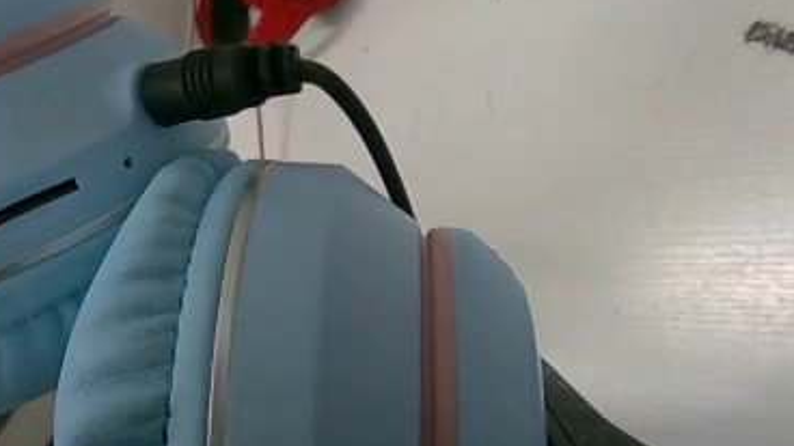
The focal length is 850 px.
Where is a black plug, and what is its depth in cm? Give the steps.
Pixel: (210, 80)
Edge pixels: (138, 94), (298, 70)
Size in pixels = √((298 - 138)² + (94 - 70)²) = 162 px
Physical size ≈ 2.2 cm
Depth = focal length · physical size / size in pixels = 850 · 2.2 / 162 = 11.5 cm
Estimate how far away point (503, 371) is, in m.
0.098
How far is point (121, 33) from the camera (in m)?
0.123
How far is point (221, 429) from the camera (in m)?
0.083
